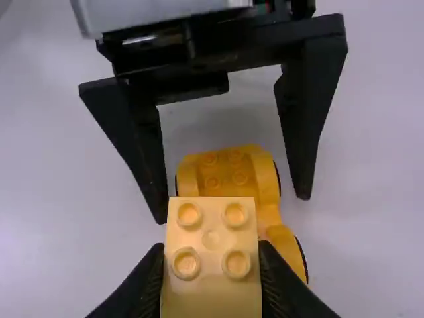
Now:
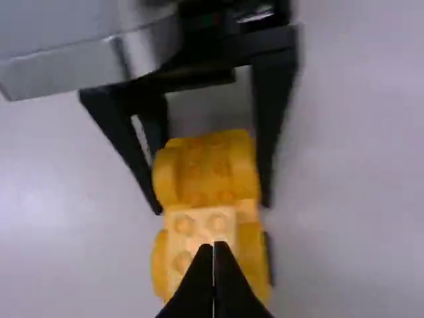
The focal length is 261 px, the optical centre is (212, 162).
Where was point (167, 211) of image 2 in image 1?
moved
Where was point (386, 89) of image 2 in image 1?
[358, 127]
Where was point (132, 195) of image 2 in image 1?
[121, 216]
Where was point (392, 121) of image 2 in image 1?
[366, 153]
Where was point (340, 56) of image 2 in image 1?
hidden
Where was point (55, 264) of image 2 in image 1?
[25, 293]
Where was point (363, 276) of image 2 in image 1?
[354, 295]
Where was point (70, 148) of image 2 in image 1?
[57, 169]
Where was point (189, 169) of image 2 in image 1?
moved
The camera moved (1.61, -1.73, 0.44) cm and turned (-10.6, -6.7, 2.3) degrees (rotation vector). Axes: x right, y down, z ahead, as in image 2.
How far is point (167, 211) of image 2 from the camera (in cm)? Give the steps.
In image 1: it moved, so can't triangulate
Estimated depth ~ 13.9 cm
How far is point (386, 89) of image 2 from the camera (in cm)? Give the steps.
In image 1: (358, 127)
Lens distortion: small
With the camera's turn undone = (358, 127) rotated by (10.6, 6.7, -2.3) degrees = (407, 64)
Disparity in y = 64 - 89 = -25 px
Pixels from centre = 64 - 162 = -98 px
Depth = (focal length * move down - pixels from centre * move ahead) / disparity = (261 * (-1.73) - (-98) * 0.44) / (-25) = (-451.53 - (-43.12)) / (-25) = -408.41 / (-25) = 16.3 cm
